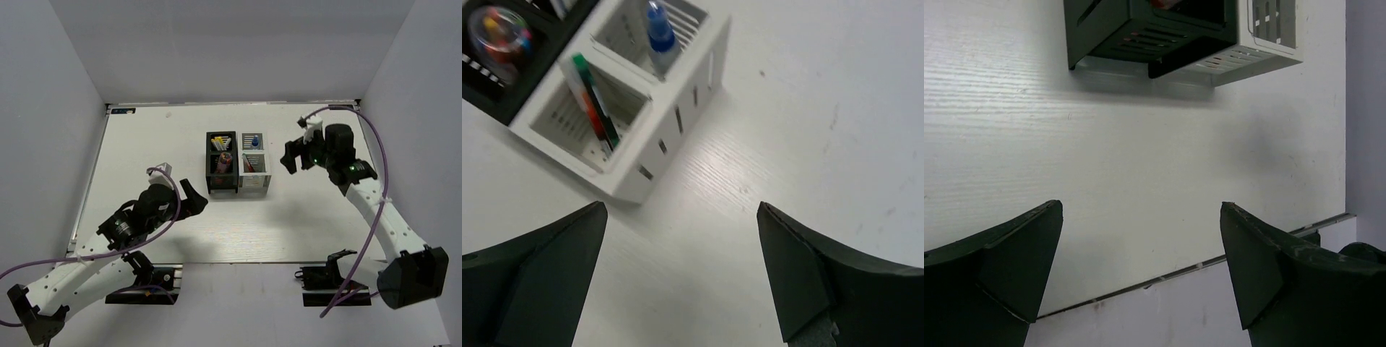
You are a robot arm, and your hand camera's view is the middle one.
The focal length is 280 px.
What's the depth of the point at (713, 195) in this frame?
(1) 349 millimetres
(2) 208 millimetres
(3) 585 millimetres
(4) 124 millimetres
1
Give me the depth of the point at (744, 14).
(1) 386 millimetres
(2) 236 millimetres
1
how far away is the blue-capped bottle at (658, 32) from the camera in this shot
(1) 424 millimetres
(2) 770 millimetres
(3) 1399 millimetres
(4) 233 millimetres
4
